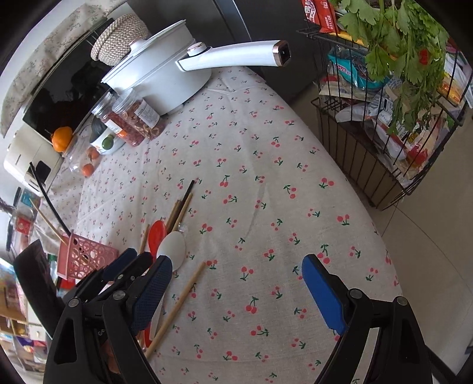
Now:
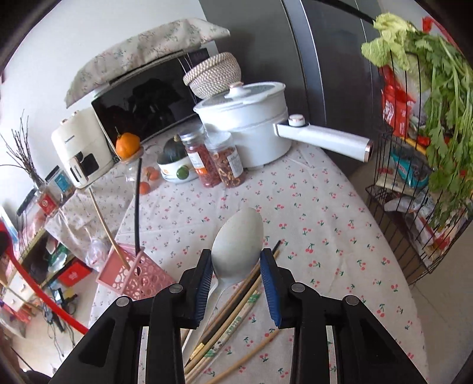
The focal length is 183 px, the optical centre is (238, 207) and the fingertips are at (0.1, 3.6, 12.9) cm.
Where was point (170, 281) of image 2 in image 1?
[112, 251]
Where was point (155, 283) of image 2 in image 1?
[96, 258]
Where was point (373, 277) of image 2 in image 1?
[307, 206]
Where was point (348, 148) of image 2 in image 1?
[251, 56]
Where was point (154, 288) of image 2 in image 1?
[97, 263]
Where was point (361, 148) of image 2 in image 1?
[267, 52]
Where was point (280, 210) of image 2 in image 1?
[195, 146]
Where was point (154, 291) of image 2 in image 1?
[98, 265]
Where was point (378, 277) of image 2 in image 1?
[315, 206]
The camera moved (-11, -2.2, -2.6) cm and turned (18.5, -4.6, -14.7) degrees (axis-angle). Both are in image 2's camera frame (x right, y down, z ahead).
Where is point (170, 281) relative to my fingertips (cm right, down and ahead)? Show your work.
Same point in image 1: (112, 251)
Lens distortion: too large to triangulate
Depth by eye ≈ 27.0 cm
Right of the camera ≈ -11.2 cm
Down from the camera ≈ 12.1 cm
From the fingertips = (right, down, depth) - fingertips = (-11.2, 12.1, 27.0) - (0.1, 3.6, 12.9) = (-11.3, 8.5, 14.1) cm
Between the fingers? no
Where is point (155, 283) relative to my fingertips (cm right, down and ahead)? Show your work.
Same point in image 1: (96, 258)
Lens distortion: too large to triangulate
Depth by eye ≈ 23.6 cm
Right of the camera ≈ -12.4 cm
Down from the camera ≈ 11.3 cm
From the fingertips = (right, down, depth) - fingertips = (-12.4, 11.3, 23.6) - (0.1, 3.6, 12.9) = (-12.5, 7.7, 10.7) cm
Between the fingers? no
